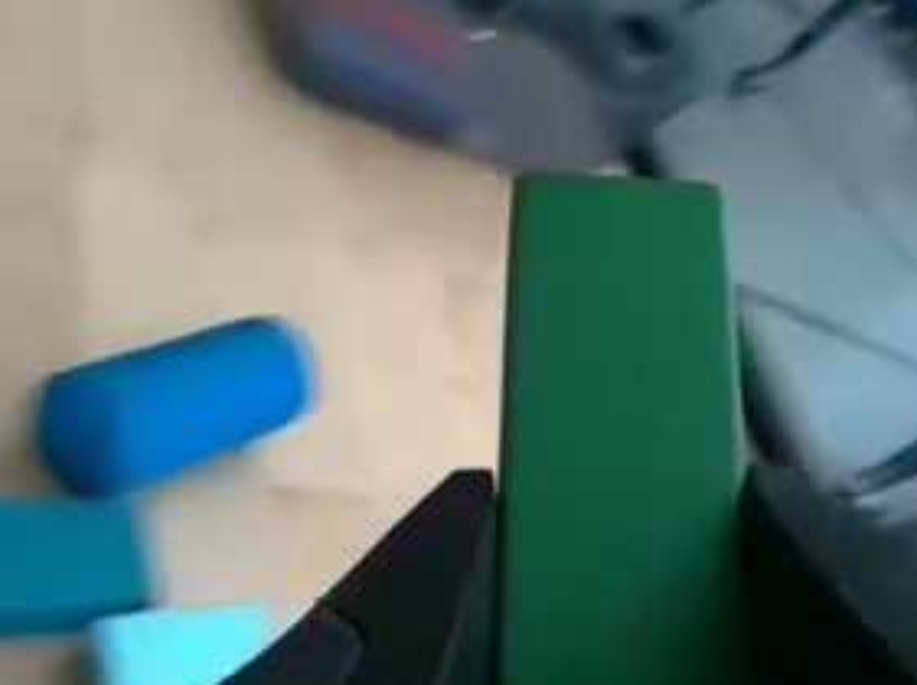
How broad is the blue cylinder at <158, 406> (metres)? 0.028
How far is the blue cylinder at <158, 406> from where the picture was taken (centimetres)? 23.0
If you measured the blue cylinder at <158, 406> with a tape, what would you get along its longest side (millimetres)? 66
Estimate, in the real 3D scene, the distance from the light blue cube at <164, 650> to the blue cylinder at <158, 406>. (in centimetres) 5.2
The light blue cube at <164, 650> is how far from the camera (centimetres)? 20.9
